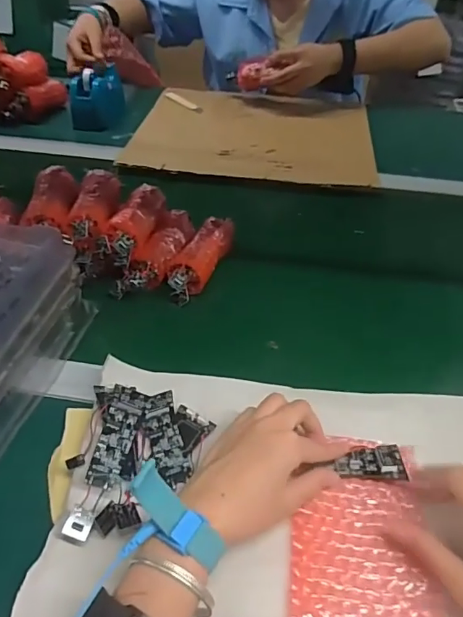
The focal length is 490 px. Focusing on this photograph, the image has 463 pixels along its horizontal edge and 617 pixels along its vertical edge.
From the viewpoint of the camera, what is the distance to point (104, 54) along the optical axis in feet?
2.932

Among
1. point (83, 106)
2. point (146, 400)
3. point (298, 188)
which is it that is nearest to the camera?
point (146, 400)

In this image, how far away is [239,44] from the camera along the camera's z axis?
104.6 cm

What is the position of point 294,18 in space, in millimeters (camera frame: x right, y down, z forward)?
(129, -596, 1024)

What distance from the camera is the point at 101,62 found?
87.2 centimetres

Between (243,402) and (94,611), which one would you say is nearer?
(94,611)

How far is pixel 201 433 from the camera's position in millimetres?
386

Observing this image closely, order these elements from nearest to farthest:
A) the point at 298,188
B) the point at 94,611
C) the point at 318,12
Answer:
1. the point at 94,611
2. the point at 298,188
3. the point at 318,12

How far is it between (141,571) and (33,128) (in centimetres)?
78.9

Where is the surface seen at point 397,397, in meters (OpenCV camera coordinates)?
(0.145, 0.078, 0.426)

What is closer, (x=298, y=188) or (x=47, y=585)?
(x=47, y=585)

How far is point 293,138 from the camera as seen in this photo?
0.840m

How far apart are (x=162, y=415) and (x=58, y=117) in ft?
2.266

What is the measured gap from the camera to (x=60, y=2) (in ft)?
7.569

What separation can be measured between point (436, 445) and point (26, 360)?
344 millimetres

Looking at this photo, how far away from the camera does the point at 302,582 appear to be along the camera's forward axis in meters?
0.311

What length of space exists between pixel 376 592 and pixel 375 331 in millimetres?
351

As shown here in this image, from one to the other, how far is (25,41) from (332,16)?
1.795 meters

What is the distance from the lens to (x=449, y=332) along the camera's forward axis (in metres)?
0.576

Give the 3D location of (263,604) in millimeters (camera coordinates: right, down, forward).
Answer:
(20, 189, 306)

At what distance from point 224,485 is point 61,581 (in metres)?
0.124

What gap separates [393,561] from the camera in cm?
32.6

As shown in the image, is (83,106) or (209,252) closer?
(209,252)
